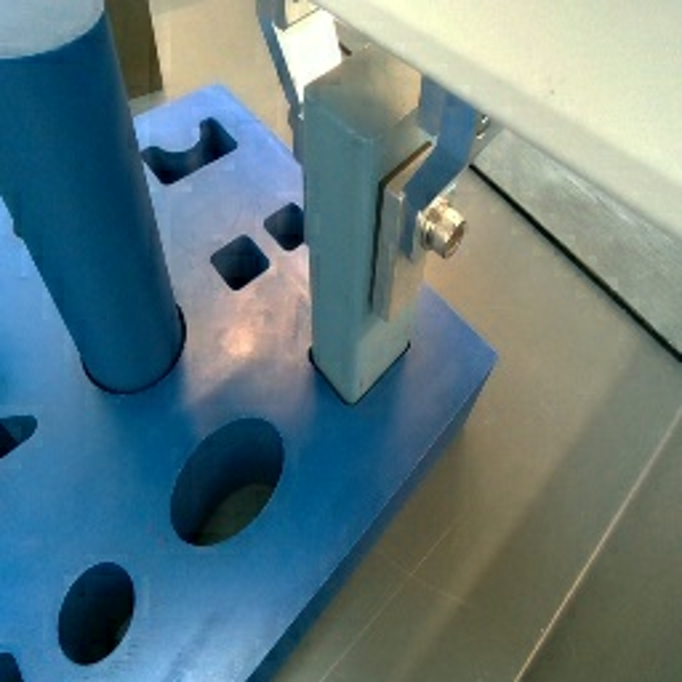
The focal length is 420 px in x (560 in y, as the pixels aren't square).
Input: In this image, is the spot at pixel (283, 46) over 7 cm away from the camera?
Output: Yes
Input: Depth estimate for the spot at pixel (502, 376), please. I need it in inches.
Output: About 10.0 in
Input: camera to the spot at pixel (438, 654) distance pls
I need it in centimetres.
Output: About 18.2 cm
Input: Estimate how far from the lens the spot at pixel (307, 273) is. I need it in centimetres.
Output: About 20.4 cm
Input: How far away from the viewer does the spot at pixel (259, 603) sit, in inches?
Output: About 5.5 in
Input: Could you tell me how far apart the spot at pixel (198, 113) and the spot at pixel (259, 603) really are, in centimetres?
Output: About 22.7 cm
